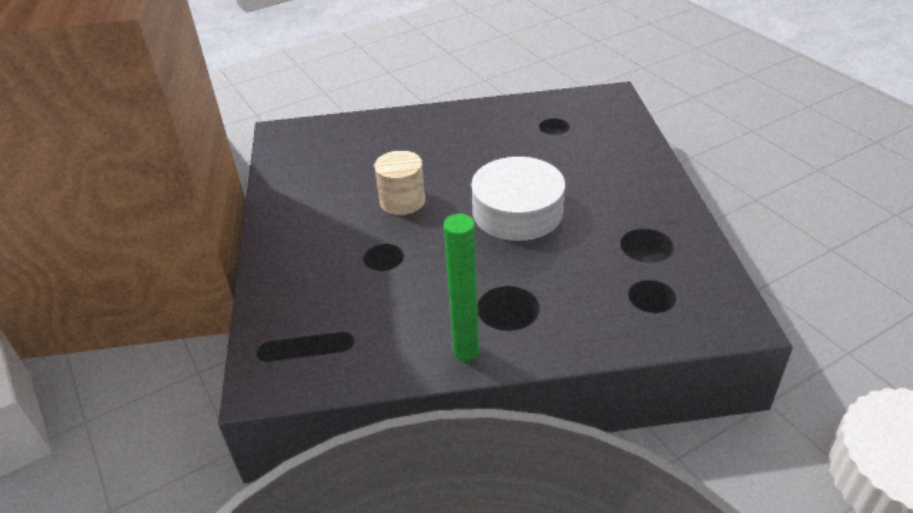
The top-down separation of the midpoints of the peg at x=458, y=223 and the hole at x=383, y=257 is 6cm.
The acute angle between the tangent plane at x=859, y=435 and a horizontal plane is 0°.
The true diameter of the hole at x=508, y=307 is 2cm.
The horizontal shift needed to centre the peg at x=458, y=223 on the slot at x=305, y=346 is 6cm.
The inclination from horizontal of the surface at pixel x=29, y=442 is 90°.
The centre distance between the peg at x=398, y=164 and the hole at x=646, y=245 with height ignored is 10cm.
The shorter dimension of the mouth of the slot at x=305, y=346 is 1cm.
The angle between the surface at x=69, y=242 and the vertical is 0°.
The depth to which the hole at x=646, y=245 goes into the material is 1cm.
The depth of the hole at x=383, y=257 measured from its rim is 1cm.
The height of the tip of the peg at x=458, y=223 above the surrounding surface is 6cm.
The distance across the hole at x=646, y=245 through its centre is 2cm.
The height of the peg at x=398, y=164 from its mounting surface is 2cm.
